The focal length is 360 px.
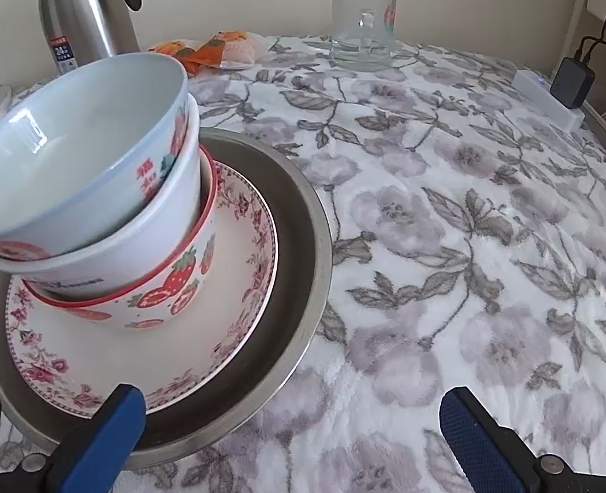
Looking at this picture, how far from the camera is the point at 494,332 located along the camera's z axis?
0.698ft

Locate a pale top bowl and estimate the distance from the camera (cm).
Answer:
[80,166], 13.4 cm

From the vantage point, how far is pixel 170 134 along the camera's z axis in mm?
110

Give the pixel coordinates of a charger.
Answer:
(572,80)

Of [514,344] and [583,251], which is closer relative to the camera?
[514,344]

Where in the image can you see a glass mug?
(364, 26)

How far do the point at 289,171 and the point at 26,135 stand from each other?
0.510 feet

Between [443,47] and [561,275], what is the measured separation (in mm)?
440

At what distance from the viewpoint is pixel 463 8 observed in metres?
0.463

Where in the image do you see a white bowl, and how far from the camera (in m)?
(145, 246), 0.117 m

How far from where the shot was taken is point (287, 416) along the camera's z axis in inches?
7.30

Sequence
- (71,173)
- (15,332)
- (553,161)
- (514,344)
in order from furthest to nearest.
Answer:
(553,161) → (514,344) → (15,332) → (71,173)

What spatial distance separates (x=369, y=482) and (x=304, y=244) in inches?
5.40

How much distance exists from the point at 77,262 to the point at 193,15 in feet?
1.871

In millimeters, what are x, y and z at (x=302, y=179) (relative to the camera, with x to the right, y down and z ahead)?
(0, -41, 214)

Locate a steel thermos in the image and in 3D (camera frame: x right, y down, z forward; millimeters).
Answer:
[82,26], at (-281, -300, 334)

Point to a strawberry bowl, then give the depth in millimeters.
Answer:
(168, 293), 151 millimeters

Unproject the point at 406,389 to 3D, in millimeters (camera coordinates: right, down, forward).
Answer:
(63, 83, 193)

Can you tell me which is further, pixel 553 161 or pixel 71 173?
pixel 553 161

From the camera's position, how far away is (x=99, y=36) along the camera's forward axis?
358 mm

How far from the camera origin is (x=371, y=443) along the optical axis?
17.5cm

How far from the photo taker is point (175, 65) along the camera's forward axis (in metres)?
0.129

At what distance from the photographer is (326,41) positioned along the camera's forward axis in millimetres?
485
